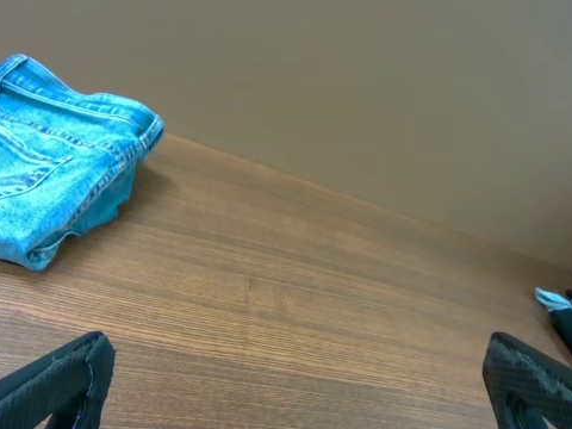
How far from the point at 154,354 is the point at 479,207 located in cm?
63.1

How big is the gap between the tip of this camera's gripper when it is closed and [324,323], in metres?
0.291

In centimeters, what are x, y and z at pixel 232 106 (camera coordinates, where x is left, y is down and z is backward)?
(7.7, -15.9, -57.4)

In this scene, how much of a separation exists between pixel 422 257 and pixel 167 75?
45.6 centimetres

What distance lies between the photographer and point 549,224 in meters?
0.733

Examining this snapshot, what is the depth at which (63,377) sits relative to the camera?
0.078 metres

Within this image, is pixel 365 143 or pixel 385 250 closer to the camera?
pixel 385 250

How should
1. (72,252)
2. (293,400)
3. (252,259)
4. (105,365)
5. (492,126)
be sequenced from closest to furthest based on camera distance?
1. (105,365)
2. (293,400)
3. (72,252)
4. (252,259)
5. (492,126)

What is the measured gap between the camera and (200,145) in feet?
1.932

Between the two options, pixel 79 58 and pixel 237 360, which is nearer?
pixel 237 360

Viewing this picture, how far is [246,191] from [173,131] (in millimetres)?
159

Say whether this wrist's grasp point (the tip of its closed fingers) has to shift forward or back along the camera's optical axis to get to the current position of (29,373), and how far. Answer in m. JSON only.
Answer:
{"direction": "back", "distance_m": 0.023}

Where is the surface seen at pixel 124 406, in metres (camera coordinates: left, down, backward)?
(0.099, 0.119, -0.241)

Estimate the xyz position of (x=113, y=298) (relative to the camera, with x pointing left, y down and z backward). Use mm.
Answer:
(133, 65, -303)

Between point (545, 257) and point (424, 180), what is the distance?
359mm

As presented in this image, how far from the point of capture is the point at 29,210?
0.286 meters

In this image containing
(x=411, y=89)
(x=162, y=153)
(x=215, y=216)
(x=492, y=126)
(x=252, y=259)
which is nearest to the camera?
(x=252, y=259)

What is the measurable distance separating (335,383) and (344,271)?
6.44 inches

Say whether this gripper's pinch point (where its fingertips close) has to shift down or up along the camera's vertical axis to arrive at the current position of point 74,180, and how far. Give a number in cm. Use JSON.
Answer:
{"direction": "up", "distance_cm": 6.1}

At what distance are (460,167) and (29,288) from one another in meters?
0.625

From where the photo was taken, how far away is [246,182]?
54.9 cm

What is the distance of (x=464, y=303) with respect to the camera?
1.687 ft

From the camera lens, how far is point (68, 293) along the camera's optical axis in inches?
11.46

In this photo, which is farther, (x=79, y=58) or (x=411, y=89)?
(x=411, y=89)

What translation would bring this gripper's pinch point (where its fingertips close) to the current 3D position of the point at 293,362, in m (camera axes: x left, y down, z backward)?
(-0.004, 0.089, -0.225)

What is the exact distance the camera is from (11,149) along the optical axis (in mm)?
335

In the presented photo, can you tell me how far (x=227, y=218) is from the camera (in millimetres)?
456
